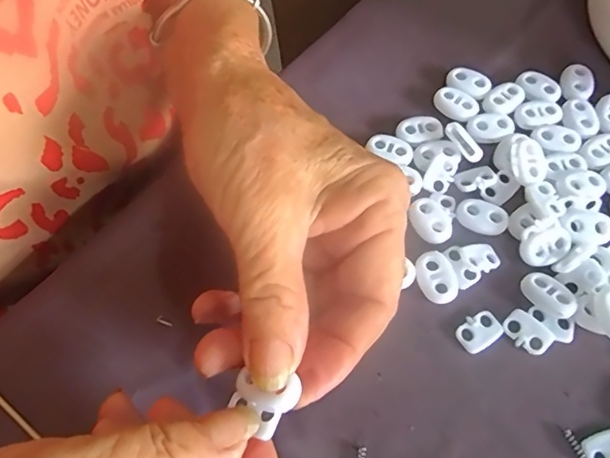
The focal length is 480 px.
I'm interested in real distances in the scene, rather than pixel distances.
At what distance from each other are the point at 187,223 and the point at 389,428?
120mm

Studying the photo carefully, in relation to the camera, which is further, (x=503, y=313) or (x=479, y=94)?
(x=479, y=94)

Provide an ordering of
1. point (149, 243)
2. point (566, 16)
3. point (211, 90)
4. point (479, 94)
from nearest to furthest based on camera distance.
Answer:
point (211, 90), point (149, 243), point (479, 94), point (566, 16)

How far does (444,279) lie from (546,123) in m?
0.101

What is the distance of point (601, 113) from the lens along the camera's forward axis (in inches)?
9.60

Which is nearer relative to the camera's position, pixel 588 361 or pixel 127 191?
pixel 588 361

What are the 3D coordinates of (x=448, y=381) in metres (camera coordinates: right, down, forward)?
(0.057, 0.061, 0.190)

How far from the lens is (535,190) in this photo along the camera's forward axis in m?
0.221

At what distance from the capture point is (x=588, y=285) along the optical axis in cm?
20.3

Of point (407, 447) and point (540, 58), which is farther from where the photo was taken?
point (540, 58)

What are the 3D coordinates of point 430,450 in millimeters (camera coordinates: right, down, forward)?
(47, 83, 179)

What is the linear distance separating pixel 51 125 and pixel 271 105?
104 millimetres

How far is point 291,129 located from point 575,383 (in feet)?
0.487

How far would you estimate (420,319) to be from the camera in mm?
203

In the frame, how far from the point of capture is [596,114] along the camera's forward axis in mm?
243

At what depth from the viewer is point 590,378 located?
7.55 inches

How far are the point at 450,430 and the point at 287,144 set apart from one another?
4.83 inches

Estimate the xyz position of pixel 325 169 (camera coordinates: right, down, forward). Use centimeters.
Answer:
(0.7, -2.0, 16.4)

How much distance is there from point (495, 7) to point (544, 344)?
0.632 ft

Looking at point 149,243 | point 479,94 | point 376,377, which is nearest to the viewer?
point 376,377

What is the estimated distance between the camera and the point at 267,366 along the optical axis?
147mm

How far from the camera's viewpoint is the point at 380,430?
0.597 ft

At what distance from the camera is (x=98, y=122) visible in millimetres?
223
